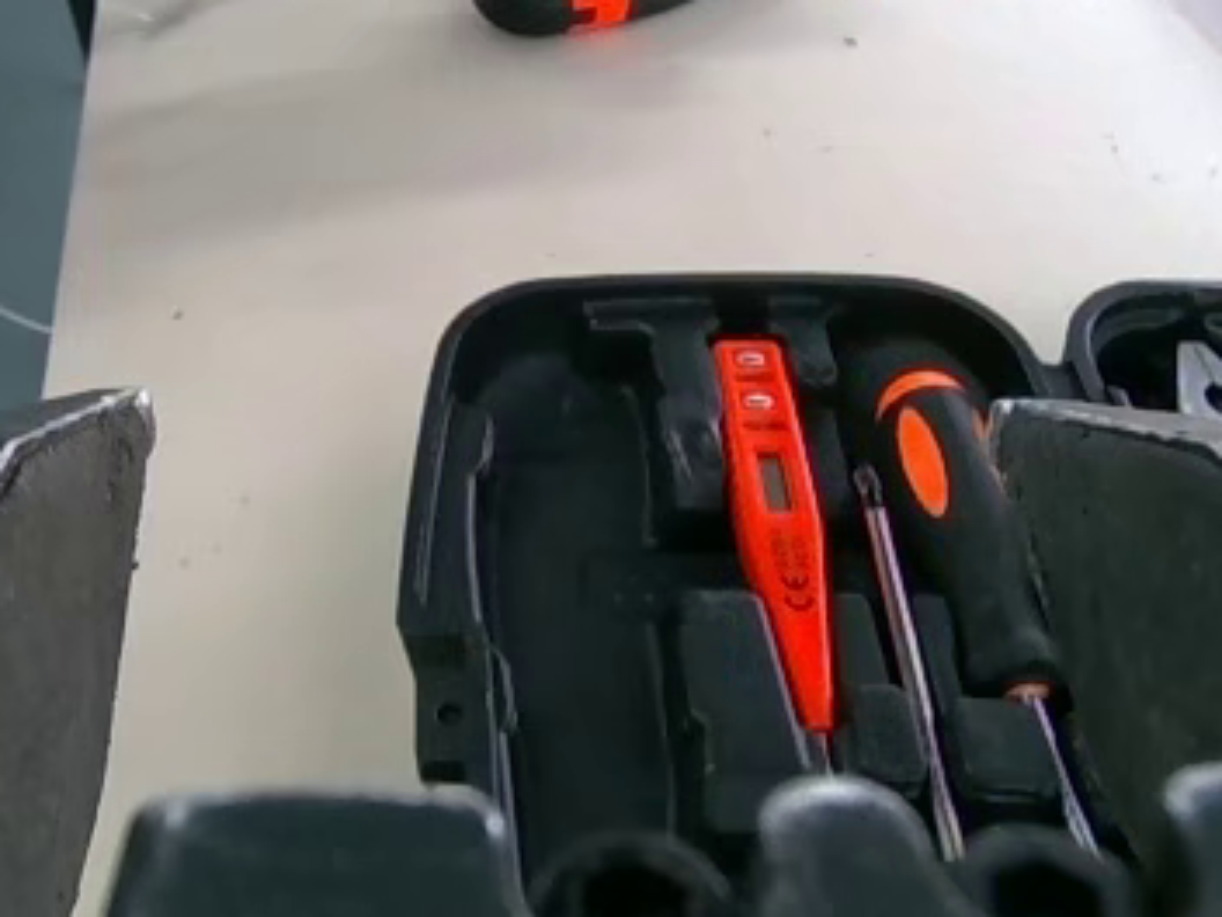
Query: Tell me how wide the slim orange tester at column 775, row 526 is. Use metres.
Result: Roughly 0.018 m.
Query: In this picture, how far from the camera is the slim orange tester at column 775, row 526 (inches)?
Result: It's 11.1 in away.
